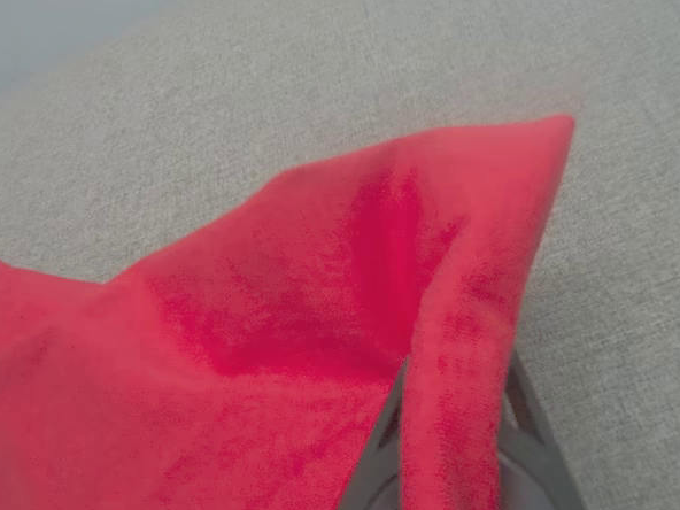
Q: What's the range from the camera to point (648, 147)?
A: It's about 6.2in away.
Q: What depth does the camera see point (256, 30) at?
A: Its depth is about 12.6in.
Q: What's the range from the camera to point (410, 80)?
A: Around 8.8in.
Q: At what distance from the camera does point (9, 161) appear?
A: Approximately 13.7in.
Q: How long would a straight line from point (120, 72) to point (256, 30) be?
A: It comes to 3.9in.
Q: Need depth of point (120, 72) from the camera.
A: Approximately 14.6in.
Q: Can you measure point (410, 80) to point (9, 161)?
A: Roughly 9.4in.
Q: If you measured straight from point (416, 46) to point (648, 147) with a ruler, what would you get?
A: About 4.4in, straight-line.
